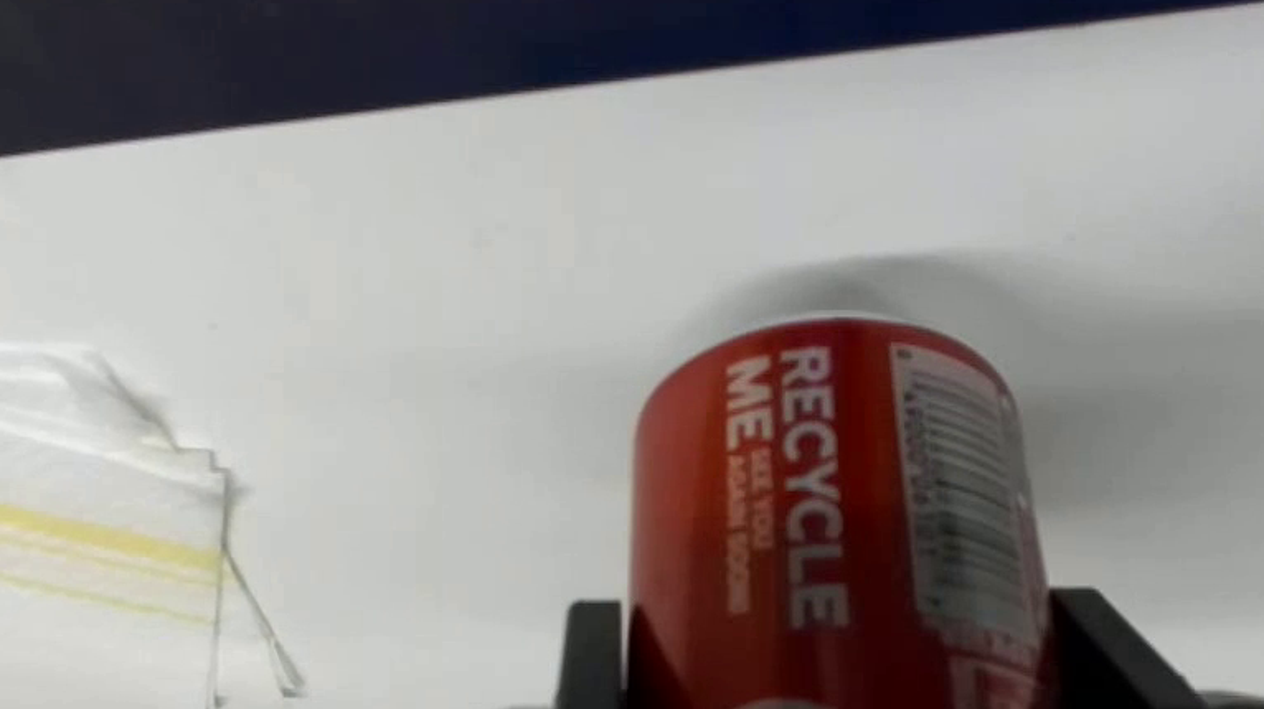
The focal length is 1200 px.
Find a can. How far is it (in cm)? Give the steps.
Location: (834, 493)
Endpoints: (628, 650), (1048, 605)
Size in the image = √((1048 − 628)² + (650 − 605)²) = 422 px
Actual size ≈ 5.2 cm
Distance from the camera = focal length × actual size ÷ size in the image = 1200 × 5.2 ÷ 422 = 14.8 cm
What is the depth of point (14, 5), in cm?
20.5
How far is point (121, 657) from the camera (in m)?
0.340
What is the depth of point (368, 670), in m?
0.334
